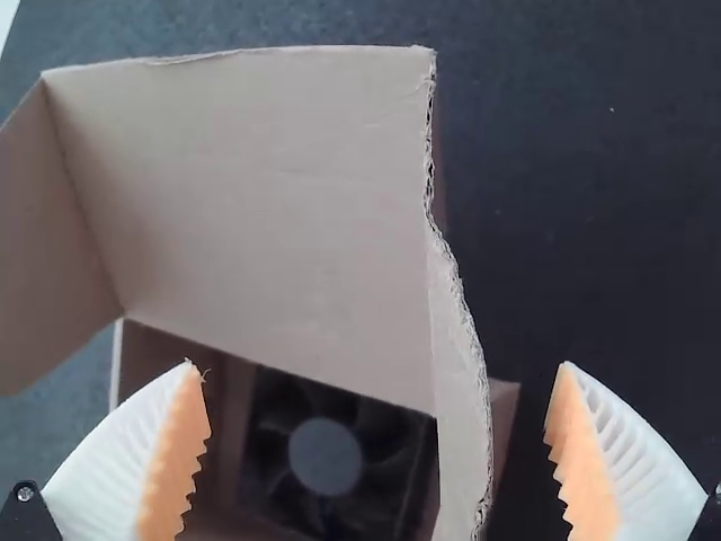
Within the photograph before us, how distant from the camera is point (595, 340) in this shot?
10.80 inches

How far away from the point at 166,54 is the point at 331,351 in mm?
296

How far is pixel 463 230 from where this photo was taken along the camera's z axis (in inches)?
11.97

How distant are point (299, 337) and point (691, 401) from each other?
0.604 ft

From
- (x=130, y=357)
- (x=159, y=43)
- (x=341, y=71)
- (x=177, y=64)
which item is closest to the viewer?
(x=341, y=71)

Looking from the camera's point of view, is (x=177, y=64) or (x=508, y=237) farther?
(x=508, y=237)

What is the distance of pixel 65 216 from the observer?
22.7 cm

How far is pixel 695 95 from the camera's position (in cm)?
25.4

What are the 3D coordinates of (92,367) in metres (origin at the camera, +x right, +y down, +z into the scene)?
(-0.206, 0.063, 0.418)

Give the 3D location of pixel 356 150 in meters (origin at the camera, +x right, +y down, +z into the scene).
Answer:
(-0.003, -0.036, 0.164)

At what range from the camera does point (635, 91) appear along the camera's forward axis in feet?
0.880

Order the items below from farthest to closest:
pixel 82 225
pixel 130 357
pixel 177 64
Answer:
pixel 130 357 > pixel 82 225 > pixel 177 64

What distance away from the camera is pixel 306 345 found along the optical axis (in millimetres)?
220

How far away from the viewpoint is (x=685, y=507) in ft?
0.288

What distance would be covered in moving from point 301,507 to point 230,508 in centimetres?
5.2

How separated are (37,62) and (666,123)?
535 millimetres

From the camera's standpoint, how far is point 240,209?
19.7 centimetres

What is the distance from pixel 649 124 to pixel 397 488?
22.5 cm

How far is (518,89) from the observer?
0.294 meters

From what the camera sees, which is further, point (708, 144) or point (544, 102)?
point (544, 102)

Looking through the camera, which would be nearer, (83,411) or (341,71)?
(341,71)

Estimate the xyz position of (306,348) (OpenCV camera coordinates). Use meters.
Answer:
(-0.022, 0.023, 0.221)

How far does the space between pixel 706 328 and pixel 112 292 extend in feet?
0.905
